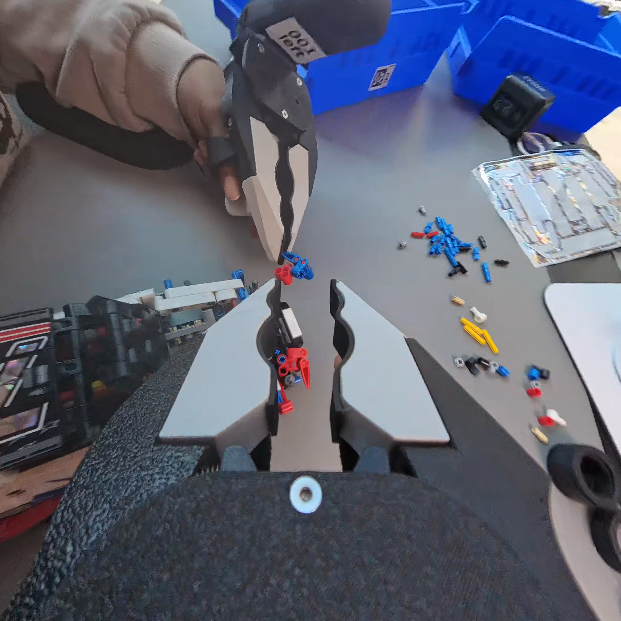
<question>Depth reading at the point at [394, 403], in inches?</question>
<answer>2.8</answer>
<question>In this image, which is closer: the point at [346, 97] or the point at [236, 71]?</question>
<answer>point at [236, 71]</answer>
<question>Answer this for the image: the point at [208, 326] closer to the camera than the point at [321, 331]? Write 1 for yes and 0 for no.</question>
<answer>1</answer>
<question>Estimate how far from the lens the point at [598, 443] is. Answer in inches.</question>
<answer>9.8</answer>
<question>Quick one: depth of the point at [295, 576], in inches?</question>
<answer>1.6</answer>
<question>how far is it the point at [295, 576] to the point at [598, 443]
Answer in inches.</question>
<answer>13.6</answer>
